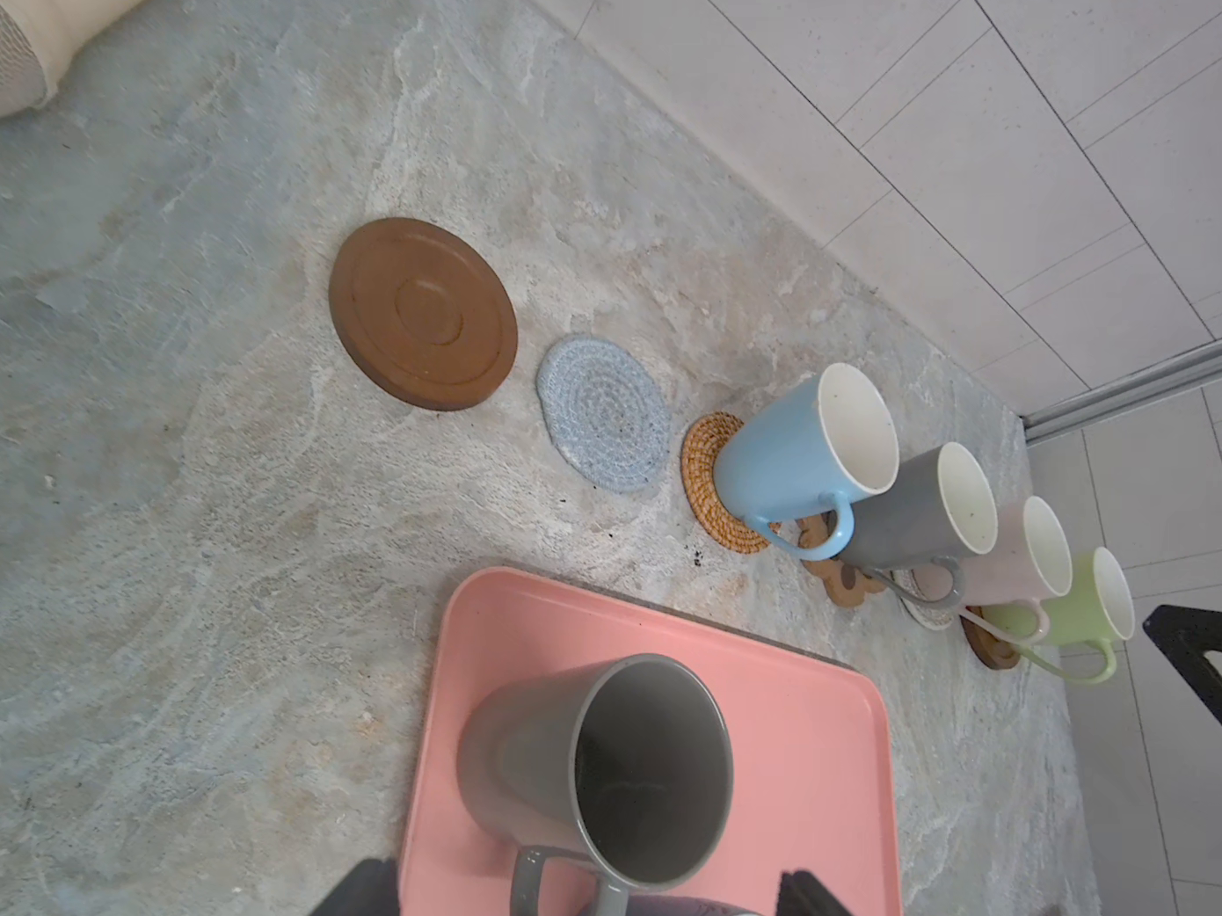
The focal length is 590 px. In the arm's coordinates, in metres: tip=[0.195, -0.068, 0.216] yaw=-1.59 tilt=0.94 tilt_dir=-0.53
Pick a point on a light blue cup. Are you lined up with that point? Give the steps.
Light blue cup: at (811, 455)
Going straight down, the gripper lands at: (327, 796)
Offset right in the image ≈ 0.238 m
Offset up in the image ≈ 0.176 m
Image right, in the arm's axes = (cos(yaw), sin(yaw)) = (cos(-1.59), sin(-1.59)) = (-0.019, -1.000)
Image up, in the arm's axes = (-sin(yaw), cos(yaw)) = (1.000, -0.019)
Move = offset right · image right + offset up · image up = 0.238 · (-0.019, -1.000) + 0.176 · (1.000, -0.019) = (0.171, -0.241) m
New position = tip + move = (0.195, -0.068) + (0.171, -0.241) = (0.366, -0.309) m
Distance to move = √(0.171² + (-0.241)²) = 0.296 m
Lined up (within 0.02 m)? 0.296 ≥ 0.02, so no
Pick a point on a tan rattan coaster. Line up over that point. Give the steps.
Tan rattan coaster: at (706, 437)
Going straight down, the gripper lands at: (327, 796)
Offset right in the image ≈ 0.240 m
Offset up in the image ≈ 0.227 m
Image right, in the arm's axes = (cos(yaw), sin(yaw)) = (cos(-1.59), sin(-1.59)) = (-0.019, -1.000)
Image up, in the arm's axes = (-sin(yaw), cos(yaw)) = (1.000, -0.019)
Move = offset right · image right + offset up · image up = 0.240 · (-0.019, -1.000) + 0.227 · (1.000, -0.019) = (0.222, -0.244) m
New position = tip + move = (0.195, -0.068) + (0.222, -0.244) = (0.417, -0.312) m
Distance to move = √(0.222² + (-0.244)²) = 0.330 m
Lined up before moving (within 0.02 m)? 0.330 ≥ 0.02, so no
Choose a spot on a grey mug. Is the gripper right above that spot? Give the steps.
Grey mug: at (928, 521)
Going straight down, the gripper lands at: (327, 796)
Offset right in the image ≈ 0.373 m
Offset up in the image ≈ 0.162 m
Image right, in the arm's axes = (cos(yaw), sin(yaw)) = (cos(-1.59), sin(-1.59)) = (-0.019, -1.000)
Image up, in the arm's axes = (-sin(yaw), cos(yaw)) = (1.000, -0.019)
Move = offset right · image right + offset up · image up = 0.373 · (-0.019, -1.000) + 0.162 · (1.000, -0.019) = (0.155, -0.376) m
New position = tip + move = (0.195, -0.068) + (0.155, -0.376) = (0.350, -0.444) m
Distance to move = √(0.155² + (-0.376)²) = 0.407 m
Lined up (within 0.02 m)? 0.407 ≥ 0.02, so no
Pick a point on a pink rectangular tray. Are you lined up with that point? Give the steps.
Pink rectangular tray: at (811, 817)
Going straight down, the gripper lands at: (327, 796)
Offset right in the image ≈ 0.319 m
Offset up in the image ≈ -0.028 m
Image right, in the arm's axes = (cos(yaw), sin(yaw)) = (cos(-1.59), sin(-1.59)) = (-0.019, -1.000)
Image up, in the arm's axes = (-sin(yaw), cos(yaw)) = (1.000, -0.019)
Move = offset right · image right + offset up · image up = 0.319 · (-0.019, -1.000) + (-0.028) · (1.000, -0.019) = (-0.034, -0.318) m
New position = tip + move = (0.195, -0.068) + (-0.034, -0.318) = (0.161, -0.386) m
Distance to move = √((-0.034)² + (-0.318)²) = 0.320 m
Lined up (within 0.02 m)? 0.320 ≥ 0.02, so no
